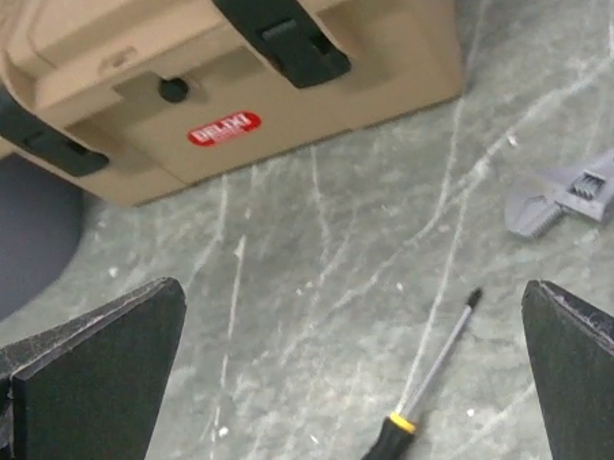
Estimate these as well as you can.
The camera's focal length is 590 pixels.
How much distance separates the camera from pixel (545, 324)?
Approximately 12.5 cm

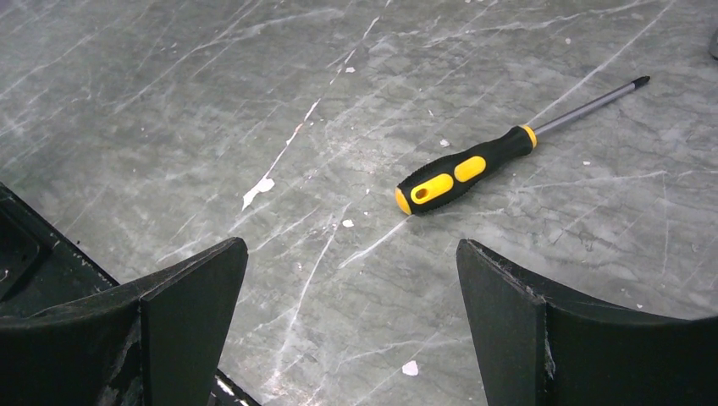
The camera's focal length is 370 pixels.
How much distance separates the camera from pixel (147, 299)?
Approximately 8.5 cm

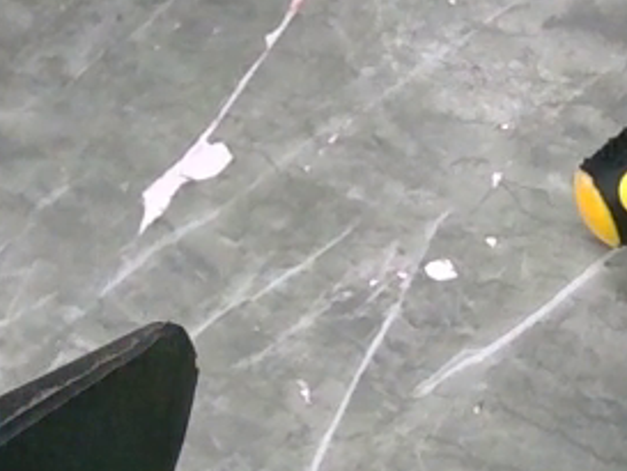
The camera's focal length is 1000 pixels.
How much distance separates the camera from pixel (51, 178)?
Approximately 31.5 cm

